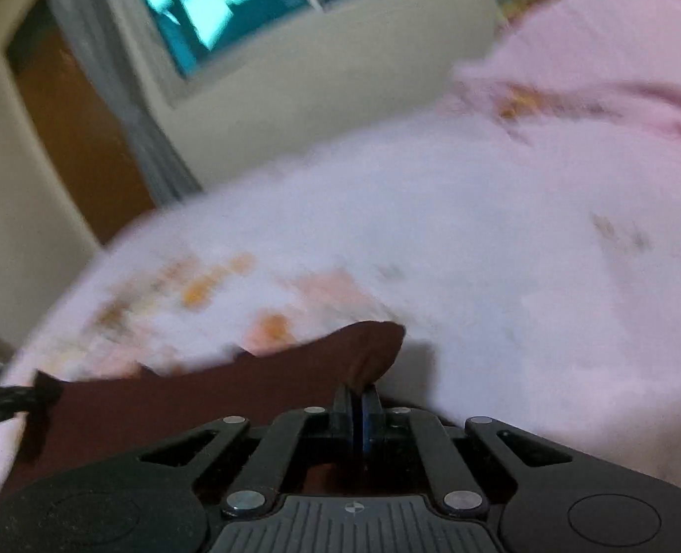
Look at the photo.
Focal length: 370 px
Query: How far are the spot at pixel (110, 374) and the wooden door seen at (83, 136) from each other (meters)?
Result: 2.100 m.
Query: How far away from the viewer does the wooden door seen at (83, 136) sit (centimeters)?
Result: 169.4 cm.
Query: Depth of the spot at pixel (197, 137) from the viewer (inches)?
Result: 64.9 in.
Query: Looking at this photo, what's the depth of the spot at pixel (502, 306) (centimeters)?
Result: 19.7 cm.
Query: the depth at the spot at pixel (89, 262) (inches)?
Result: 84.4 in.
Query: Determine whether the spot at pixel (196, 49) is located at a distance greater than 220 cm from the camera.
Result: Nope.
